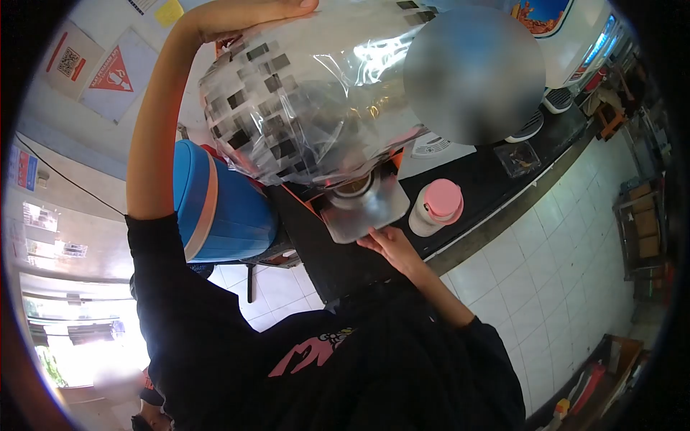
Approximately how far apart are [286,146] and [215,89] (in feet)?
0.233

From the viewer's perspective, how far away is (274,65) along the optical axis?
0.354 ft

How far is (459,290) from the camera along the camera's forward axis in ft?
4.142

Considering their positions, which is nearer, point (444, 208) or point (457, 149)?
point (444, 208)

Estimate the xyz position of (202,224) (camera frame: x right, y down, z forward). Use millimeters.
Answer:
(-331, 28, 435)

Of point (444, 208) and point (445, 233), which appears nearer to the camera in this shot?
point (444, 208)

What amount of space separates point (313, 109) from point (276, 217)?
0.752 meters

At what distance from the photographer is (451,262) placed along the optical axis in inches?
51.22

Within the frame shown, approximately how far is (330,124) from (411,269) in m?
0.327

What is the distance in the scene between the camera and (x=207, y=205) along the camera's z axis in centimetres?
44.3

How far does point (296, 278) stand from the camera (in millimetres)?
1480

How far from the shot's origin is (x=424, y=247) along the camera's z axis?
0.587m

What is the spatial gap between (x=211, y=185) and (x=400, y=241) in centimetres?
43.9

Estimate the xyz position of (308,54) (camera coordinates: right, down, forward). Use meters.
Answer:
(-0.022, -0.097, 0.108)

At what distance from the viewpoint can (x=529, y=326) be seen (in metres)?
1.083

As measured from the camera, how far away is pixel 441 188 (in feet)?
1.235

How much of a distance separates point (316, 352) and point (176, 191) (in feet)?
1.408

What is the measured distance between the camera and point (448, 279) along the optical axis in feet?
4.260

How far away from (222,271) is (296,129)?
1795 millimetres

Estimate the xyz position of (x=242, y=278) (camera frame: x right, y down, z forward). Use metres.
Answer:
(-0.783, 0.507, 1.506)
